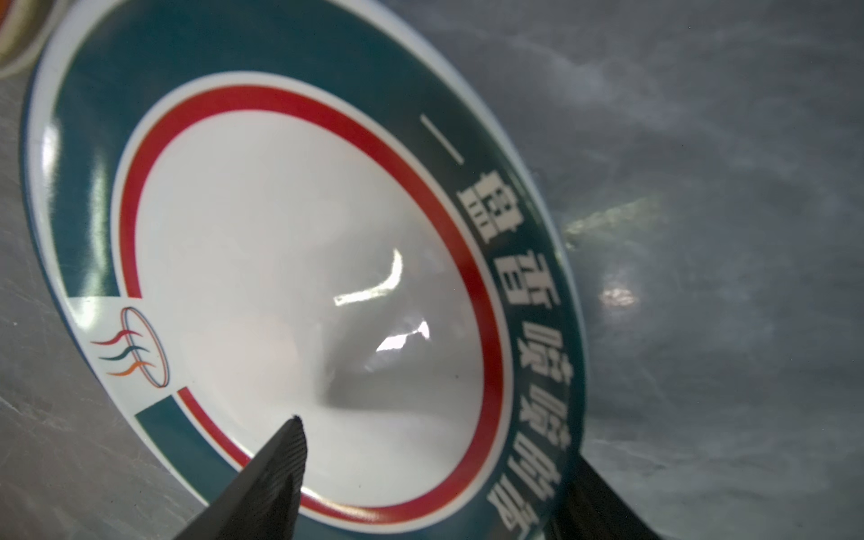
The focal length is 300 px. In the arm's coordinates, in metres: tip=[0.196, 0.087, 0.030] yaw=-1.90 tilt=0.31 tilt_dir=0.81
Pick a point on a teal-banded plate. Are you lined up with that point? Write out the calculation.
Teal-banded plate: pixel (298, 246)
Where the gripper would land: (425, 413)
Offset right in the picture ≈ -0.037 m
Offset up in the picture ≈ 0.053 m
Picture right, in the arm's axes = (cos(yaw), sin(yaw)) = (cos(-1.90), sin(-1.90)) = (-0.323, -0.946)
Picture up, in the arm's axes = (-sin(yaw), cos(yaw)) = (0.946, -0.323)
Move = offset right × picture right + offset up × picture up = -0.037 × (-0.323, -0.946) + 0.053 × (0.946, -0.323) = (0.062, 0.018) m
Target = tip + move = (0.196, 0.087) + (0.062, 0.018) = (0.258, 0.105) m
Length of the move = √(0.062² + 0.018²) = 0.065 m
Lined up (within 0.02 m)? 0.065 ≥ 0.02, so no
